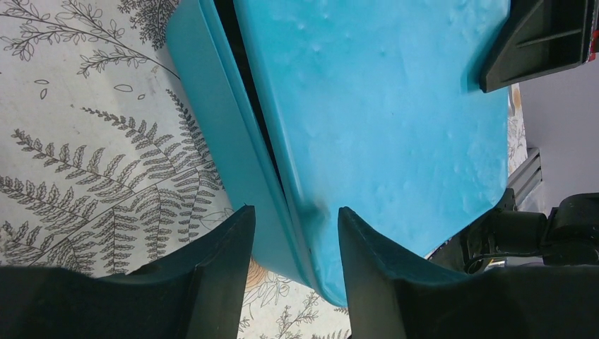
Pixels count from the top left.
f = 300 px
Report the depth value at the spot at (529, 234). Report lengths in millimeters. 408 mm
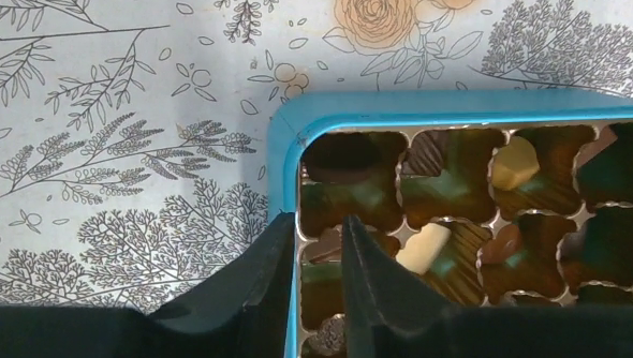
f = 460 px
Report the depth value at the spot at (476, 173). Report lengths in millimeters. 201 mm
